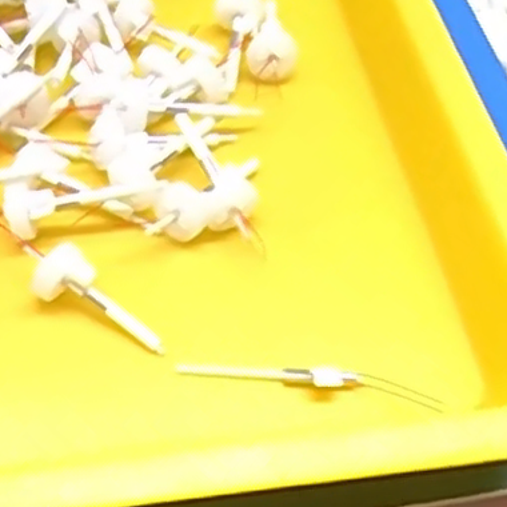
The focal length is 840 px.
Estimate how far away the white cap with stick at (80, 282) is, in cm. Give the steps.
Endpoints: (58, 244), (159, 355)
Real size ≈ 5.1 cm
Size in pixels = √((159 − 58)² + (355 − 244)²) = 150 px
Depth = focal length × real size ÷ size in pixels = 840 × 5.1 ÷ 150 = 28.6 cm
